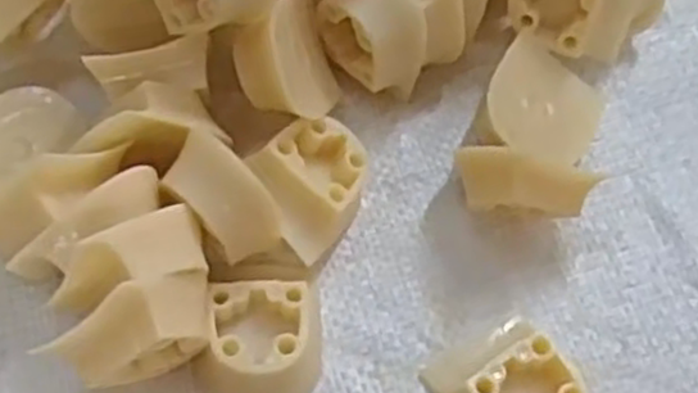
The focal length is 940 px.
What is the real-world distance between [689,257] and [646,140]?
0.149 feet

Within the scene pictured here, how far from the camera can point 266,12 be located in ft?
0.903

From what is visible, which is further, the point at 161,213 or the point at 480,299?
the point at 480,299

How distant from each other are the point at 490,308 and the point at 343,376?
0.052 metres

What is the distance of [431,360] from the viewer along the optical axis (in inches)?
11.40

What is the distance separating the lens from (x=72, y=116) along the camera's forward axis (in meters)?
0.302

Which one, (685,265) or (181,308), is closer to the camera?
(181,308)

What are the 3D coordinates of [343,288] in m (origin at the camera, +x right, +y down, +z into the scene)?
(-0.002, 0.029, 0.300)

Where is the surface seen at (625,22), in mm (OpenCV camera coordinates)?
(94, -59, 323)

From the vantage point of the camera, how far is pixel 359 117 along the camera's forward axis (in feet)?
1.074

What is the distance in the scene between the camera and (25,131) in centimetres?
29.8

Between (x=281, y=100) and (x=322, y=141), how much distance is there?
22 mm

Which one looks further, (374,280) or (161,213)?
(374,280)

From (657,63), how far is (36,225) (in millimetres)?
226

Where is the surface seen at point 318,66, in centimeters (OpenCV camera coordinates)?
(-1.0, -4.3, 31.2)

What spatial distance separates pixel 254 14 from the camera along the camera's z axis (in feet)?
0.895

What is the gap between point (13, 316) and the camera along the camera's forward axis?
0.940ft

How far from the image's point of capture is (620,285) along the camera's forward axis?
0.307 m

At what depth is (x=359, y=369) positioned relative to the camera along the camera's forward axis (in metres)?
0.287

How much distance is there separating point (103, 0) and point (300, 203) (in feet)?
0.303
